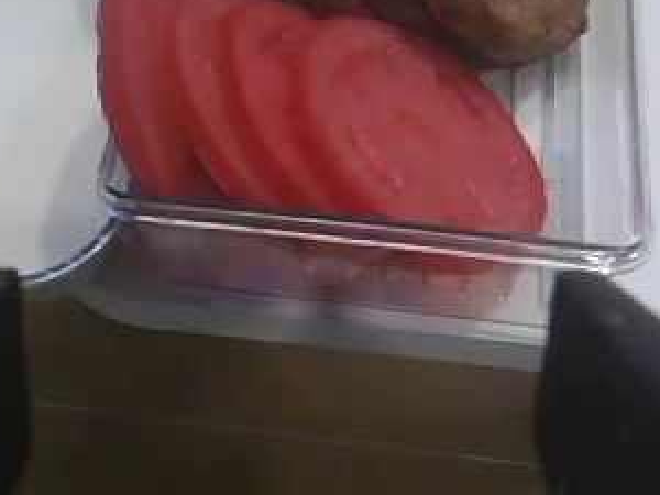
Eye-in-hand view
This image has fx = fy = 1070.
Query: Calculate the distance from the point at (375, 322) to the flat round red tomato slices located at (326, 104). Don't guess: give "null" if it isn't shown.
Result: approx. 5.8 cm
Query: Quick one: depth of the point at (443, 192)?
Result: approx. 27.8 cm
